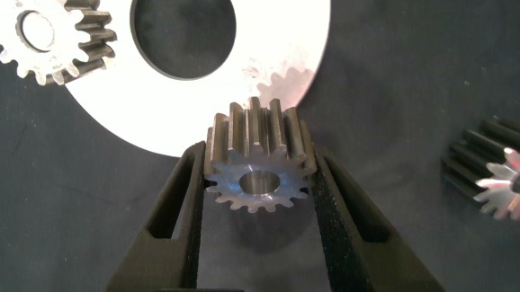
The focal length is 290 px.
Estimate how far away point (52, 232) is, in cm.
20.2
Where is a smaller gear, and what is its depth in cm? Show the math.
Position in the image: (258, 183)
Edge pixels: (260, 106), (260, 207)
Size in pixels = 207 - 106 = 101 px
Real size ≈ 4.1 cm
Distance = focal length × real size / size in pixels = 290 × 4.1 / 101 = 11.8 cm
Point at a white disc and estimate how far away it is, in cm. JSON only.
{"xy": [291, 40], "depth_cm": 14.4}
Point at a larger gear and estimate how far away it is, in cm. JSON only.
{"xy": [497, 174], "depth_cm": 15.2}
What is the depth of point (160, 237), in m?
0.082
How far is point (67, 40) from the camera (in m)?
0.118
